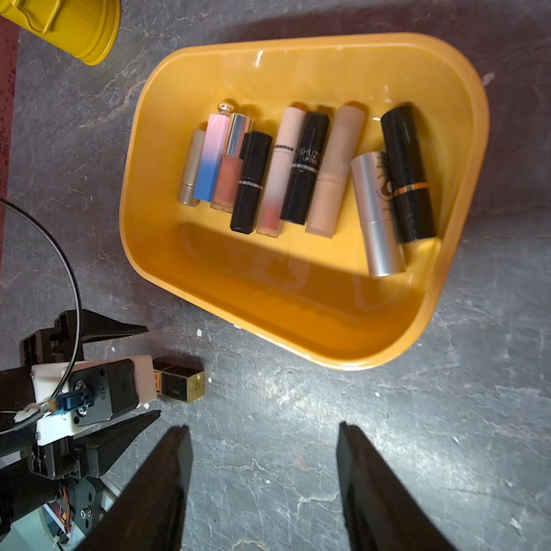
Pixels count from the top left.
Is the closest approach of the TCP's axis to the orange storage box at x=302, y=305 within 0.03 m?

no

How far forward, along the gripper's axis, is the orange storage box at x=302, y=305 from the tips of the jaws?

145 mm

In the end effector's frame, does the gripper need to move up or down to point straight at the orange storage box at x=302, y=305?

down

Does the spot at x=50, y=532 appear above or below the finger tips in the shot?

below

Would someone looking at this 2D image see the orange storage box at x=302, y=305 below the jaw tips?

no

